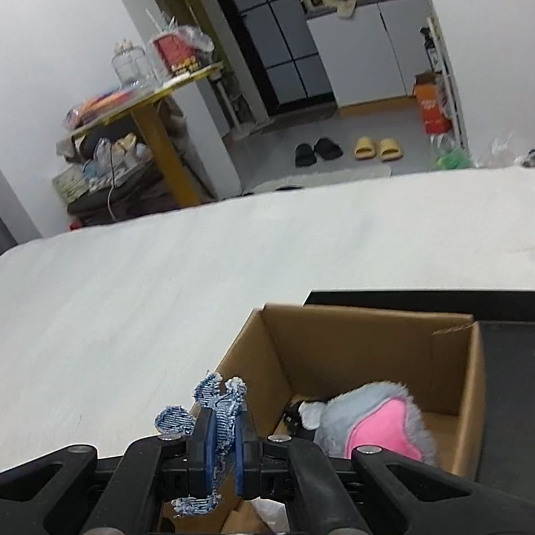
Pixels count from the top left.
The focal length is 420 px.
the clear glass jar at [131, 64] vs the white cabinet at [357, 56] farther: the white cabinet
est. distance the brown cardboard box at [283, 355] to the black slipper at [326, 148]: 1.768 m
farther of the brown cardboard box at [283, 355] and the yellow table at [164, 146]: the yellow table
